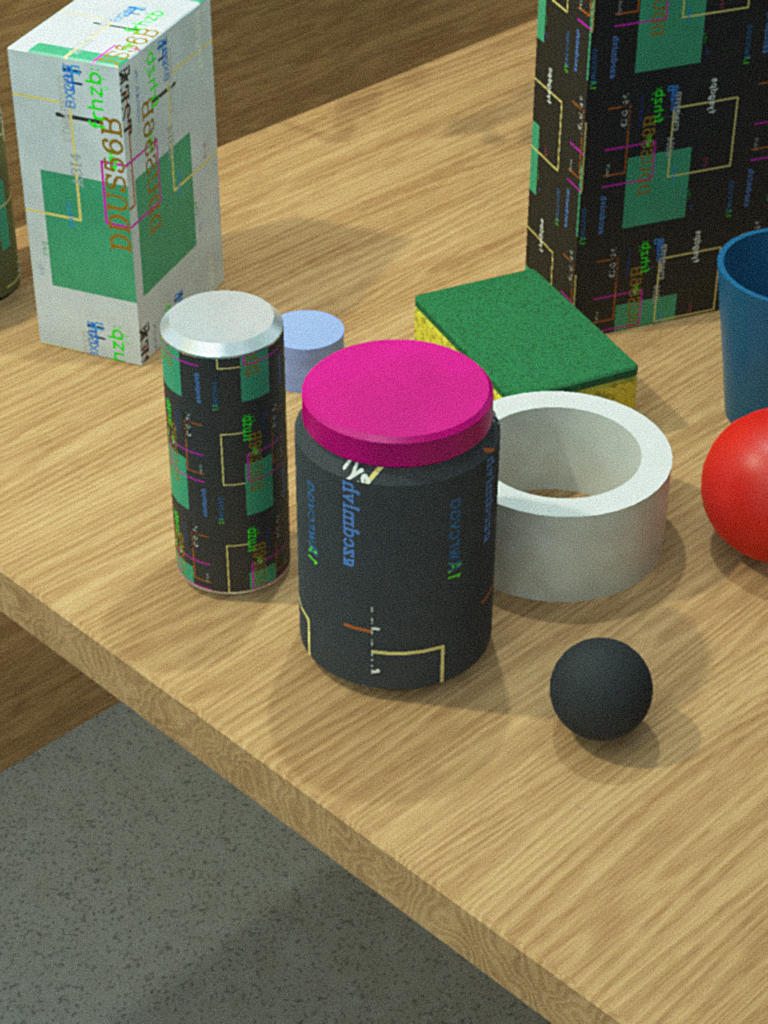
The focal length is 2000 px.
The nearer to the camera, of the ball at (601,689) and the spot at pixel (66,133), is the ball at (601,689).
In camera coordinates, the can at (227,440) has a depth of 86.1 cm.
Of the spot at pixel (591,661) and the spot at pixel (479,77), the lower depth value goes to the spot at pixel (591,661).
The jar at (396,513) is at a depth of 79.9 cm.
In this image, the depth of the spot at pixel (735,451) is roughly 90.7 cm.
The distance of the can at (227,440) from the spot at pixel (710,183) is about 35.5 cm.
